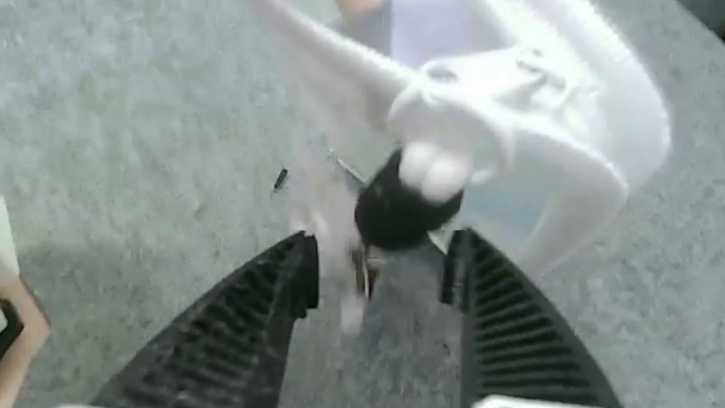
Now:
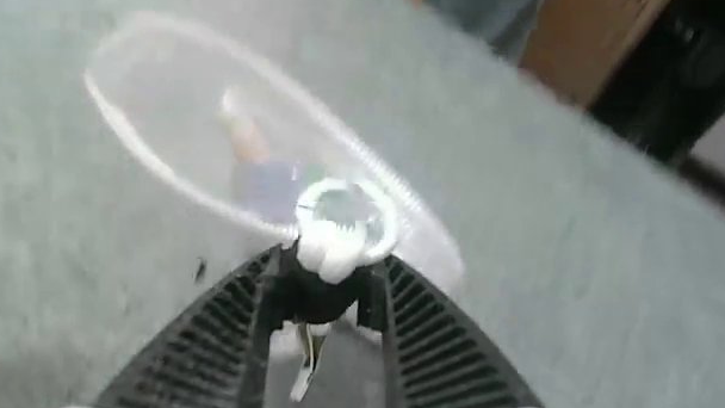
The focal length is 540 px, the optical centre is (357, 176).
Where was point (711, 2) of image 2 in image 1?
out of view
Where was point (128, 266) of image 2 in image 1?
[205, 163]
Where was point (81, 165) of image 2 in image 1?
[164, 45]
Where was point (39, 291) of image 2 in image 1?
[113, 178]
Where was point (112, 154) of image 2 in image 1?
[197, 37]
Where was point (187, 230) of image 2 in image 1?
[271, 132]
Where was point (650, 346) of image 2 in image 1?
out of view
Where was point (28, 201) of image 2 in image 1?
[106, 78]
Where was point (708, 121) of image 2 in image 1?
out of view
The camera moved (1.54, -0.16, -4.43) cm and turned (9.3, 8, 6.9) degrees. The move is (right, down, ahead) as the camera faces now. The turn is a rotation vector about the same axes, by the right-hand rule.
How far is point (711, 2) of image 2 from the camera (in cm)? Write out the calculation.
Same point in image 1: out of view, so can't triangulate
Depth ≈ 124.9 cm
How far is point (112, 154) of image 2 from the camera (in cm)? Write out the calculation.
Same point in image 1: (197, 37)
Lens distortion: small
Without the rotation = (197, 37) rotated by (-9.3, -8, -6.9) degrees = (105, 148)
Parallax in x = 105 − 112 = -7 px, too small to triangulate
Depth ≈ 34.8 cm
